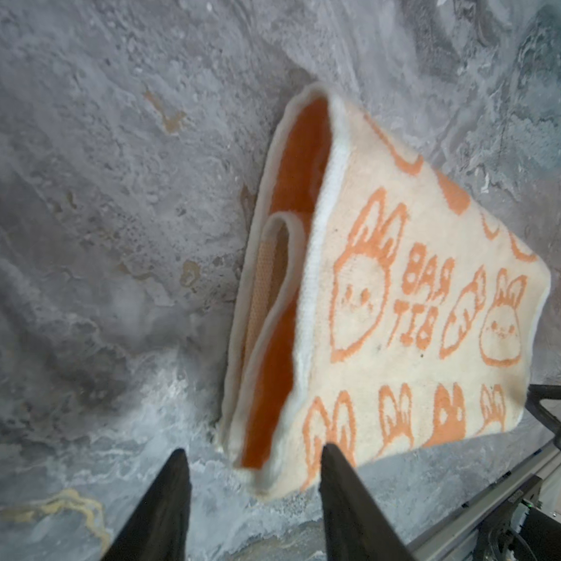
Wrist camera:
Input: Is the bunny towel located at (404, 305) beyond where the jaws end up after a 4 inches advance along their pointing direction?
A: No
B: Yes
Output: A
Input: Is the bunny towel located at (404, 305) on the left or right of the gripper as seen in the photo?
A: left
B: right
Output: B
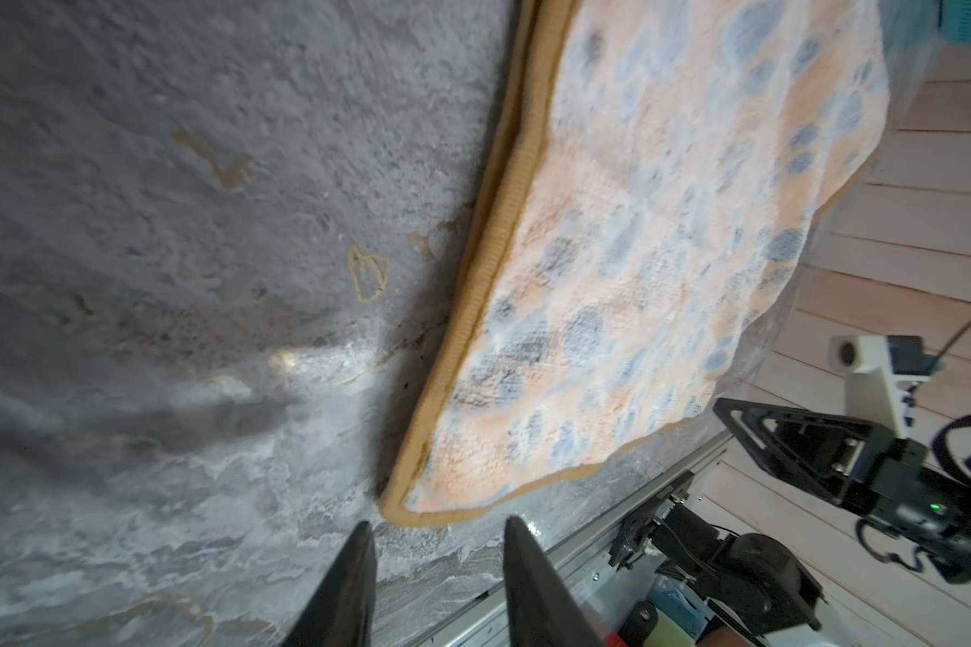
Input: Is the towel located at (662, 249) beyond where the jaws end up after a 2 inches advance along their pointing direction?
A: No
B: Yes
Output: B
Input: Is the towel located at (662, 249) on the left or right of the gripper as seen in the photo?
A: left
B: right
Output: B
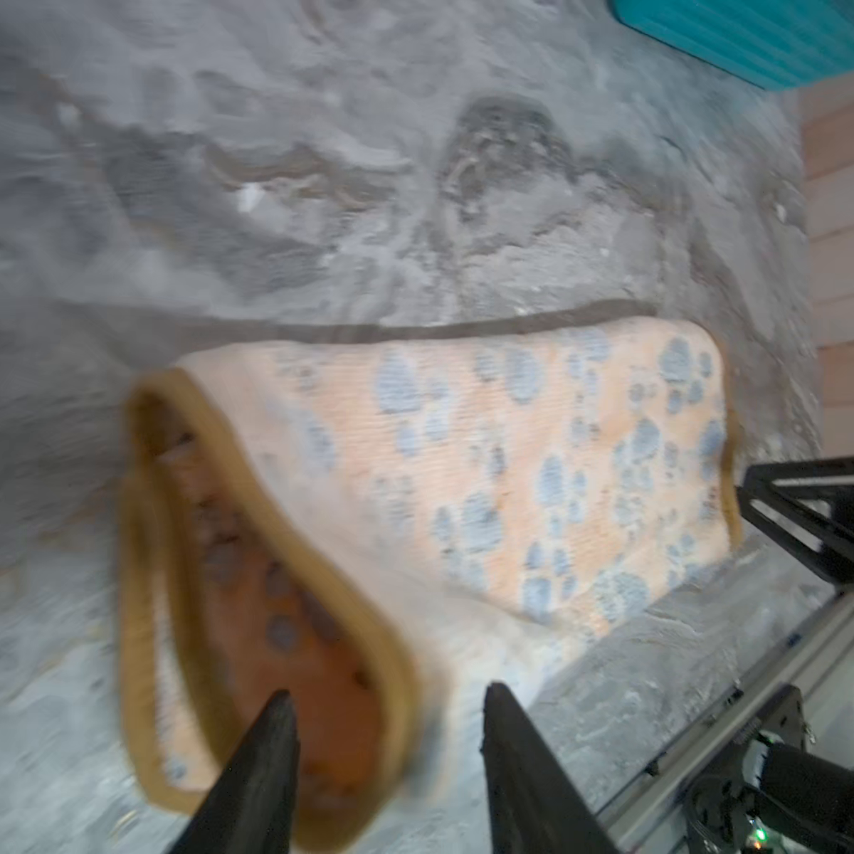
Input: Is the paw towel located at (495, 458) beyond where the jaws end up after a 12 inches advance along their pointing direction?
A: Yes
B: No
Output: B
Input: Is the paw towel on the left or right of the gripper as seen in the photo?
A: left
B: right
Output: B
